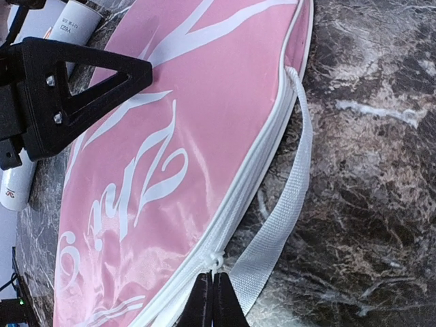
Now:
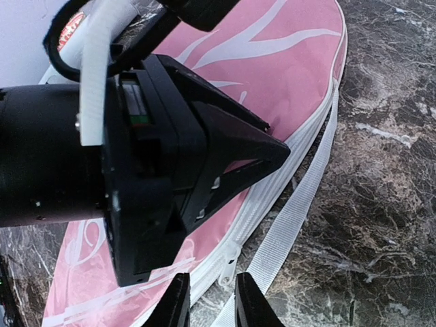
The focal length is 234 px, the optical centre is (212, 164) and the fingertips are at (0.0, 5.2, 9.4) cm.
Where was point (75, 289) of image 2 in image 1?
[64, 316]
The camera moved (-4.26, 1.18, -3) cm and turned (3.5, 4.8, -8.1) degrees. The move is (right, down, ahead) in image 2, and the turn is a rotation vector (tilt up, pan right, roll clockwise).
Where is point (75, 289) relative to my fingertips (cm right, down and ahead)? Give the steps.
In image 1: (64, 316)
Lens distortion: too large to triangulate
Depth by eye: about 18.4 cm
Right of the camera: about -13.7 cm
Down from the camera: about 12.6 cm
Offset = (right, down, depth) - fingertips = (-13.7, 12.6, 18.4) - (0.0, 5.2, 9.4) = (-13.7, 7.4, 9.0) cm
Between the fingers? no
